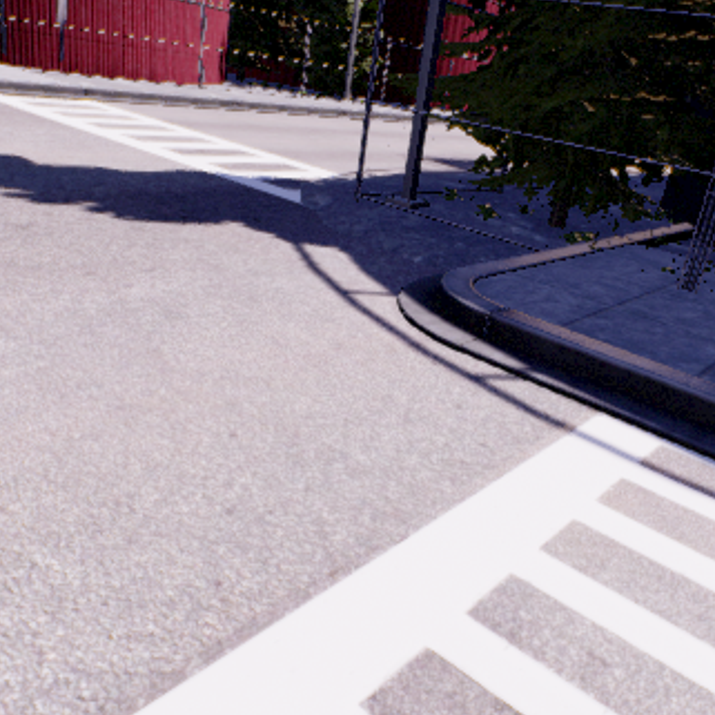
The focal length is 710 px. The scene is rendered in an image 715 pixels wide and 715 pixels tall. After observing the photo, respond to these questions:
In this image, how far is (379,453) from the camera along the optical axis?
4.38 m

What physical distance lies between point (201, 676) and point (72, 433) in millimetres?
1946

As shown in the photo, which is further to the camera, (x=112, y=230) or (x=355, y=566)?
(x=112, y=230)

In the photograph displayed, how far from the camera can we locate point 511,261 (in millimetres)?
8206

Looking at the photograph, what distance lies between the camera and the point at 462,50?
12106mm

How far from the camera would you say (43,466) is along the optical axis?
3854mm

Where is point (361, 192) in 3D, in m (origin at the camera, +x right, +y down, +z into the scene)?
(0.12, -2.76, 11.99)

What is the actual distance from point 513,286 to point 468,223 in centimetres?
374

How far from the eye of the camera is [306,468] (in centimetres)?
412

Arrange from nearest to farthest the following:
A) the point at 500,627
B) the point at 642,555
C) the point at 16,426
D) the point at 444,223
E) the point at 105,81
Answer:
the point at 500,627
the point at 642,555
the point at 16,426
the point at 444,223
the point at 105,81

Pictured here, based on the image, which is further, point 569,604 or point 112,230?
point 112,230

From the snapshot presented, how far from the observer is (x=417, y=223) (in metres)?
10.3

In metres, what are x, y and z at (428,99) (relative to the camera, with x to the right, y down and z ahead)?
(1.14, -3.98, 10.93)

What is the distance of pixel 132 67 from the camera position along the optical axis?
86.5ft

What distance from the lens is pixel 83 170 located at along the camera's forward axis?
36.2ft

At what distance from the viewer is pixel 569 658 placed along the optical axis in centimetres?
297

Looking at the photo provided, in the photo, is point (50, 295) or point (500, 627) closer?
point (500, 627)

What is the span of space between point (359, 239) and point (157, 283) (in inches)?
131

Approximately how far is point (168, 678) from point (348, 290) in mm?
5026

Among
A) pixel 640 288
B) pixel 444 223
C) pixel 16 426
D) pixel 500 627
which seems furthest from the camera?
pixel 444 223

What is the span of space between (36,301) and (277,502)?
3271 millimetres

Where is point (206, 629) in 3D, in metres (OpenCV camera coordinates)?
(-0.60, 1.10, 2.93)

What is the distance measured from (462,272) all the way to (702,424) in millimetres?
3050
